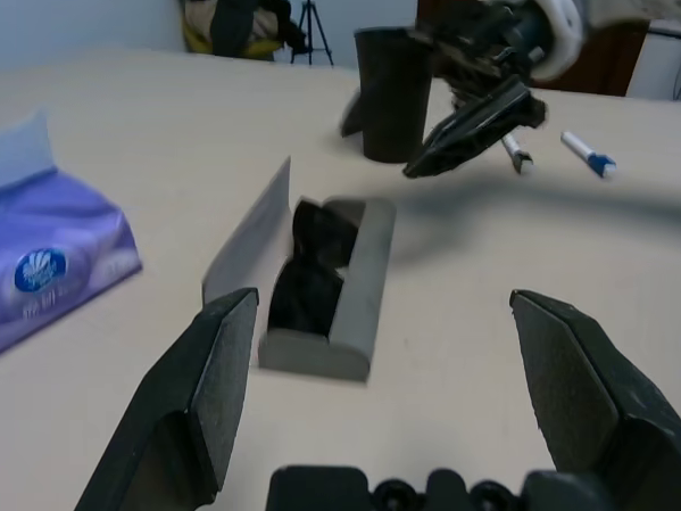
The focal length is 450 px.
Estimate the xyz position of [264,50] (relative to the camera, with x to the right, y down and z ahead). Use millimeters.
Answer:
(-282, -762, 1660)

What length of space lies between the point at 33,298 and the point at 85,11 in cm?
156.7

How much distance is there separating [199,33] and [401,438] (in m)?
1.778

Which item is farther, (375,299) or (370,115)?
(370,115)

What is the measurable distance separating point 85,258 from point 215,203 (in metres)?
0.137

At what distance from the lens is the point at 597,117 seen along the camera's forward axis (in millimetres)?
550

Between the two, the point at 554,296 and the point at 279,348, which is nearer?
the point at 279,348

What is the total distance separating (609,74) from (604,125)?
4.833 ft

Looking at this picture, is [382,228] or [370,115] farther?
[370,115]

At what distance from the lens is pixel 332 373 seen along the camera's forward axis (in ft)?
0.721

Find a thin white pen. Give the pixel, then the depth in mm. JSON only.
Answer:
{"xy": [516, 156], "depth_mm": 430}

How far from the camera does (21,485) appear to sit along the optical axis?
18.0cm

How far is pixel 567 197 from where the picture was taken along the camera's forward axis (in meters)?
0.378

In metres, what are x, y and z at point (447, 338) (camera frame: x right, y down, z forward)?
(0.059, 0.045, 0.243)

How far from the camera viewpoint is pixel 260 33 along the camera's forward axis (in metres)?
1.608

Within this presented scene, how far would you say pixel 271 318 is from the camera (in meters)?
0.233

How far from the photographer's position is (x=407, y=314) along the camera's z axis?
10.21 inches

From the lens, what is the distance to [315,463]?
18.9 cm
